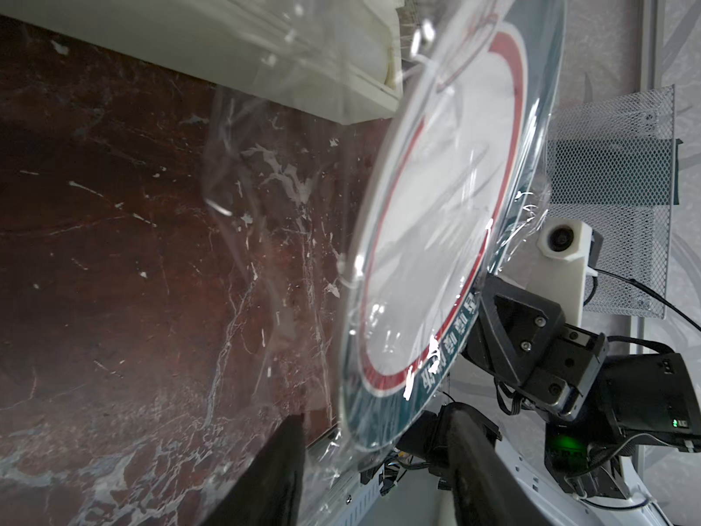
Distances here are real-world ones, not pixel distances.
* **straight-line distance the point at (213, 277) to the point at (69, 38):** 14.2 centimeters
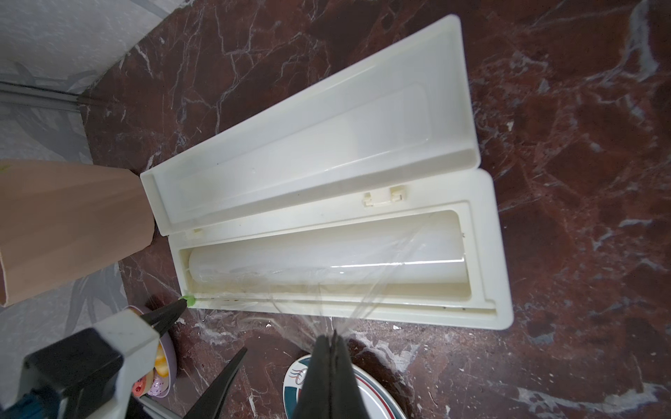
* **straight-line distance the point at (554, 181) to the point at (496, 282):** 10.3 centimeters
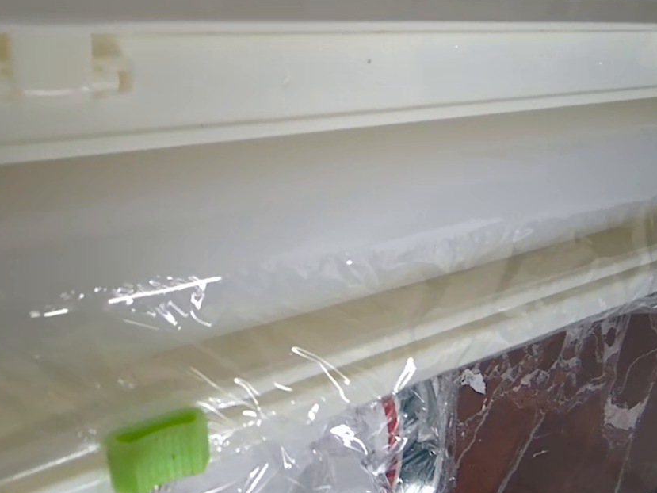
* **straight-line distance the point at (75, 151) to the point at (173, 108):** 1.9 centimeters
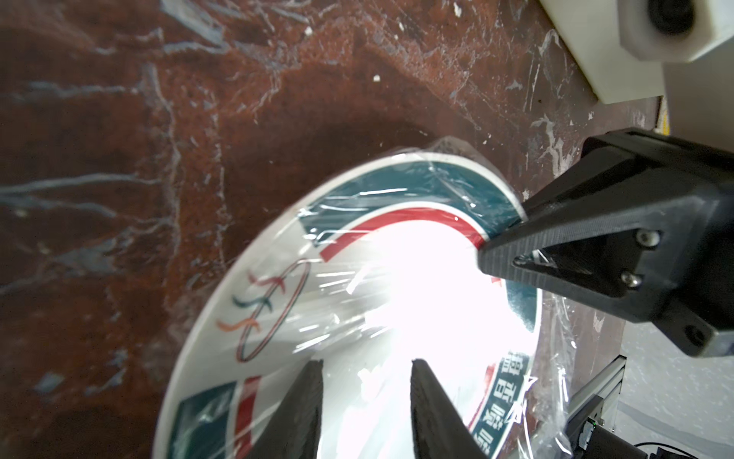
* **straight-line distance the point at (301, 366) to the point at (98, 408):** 5.5 centimeters
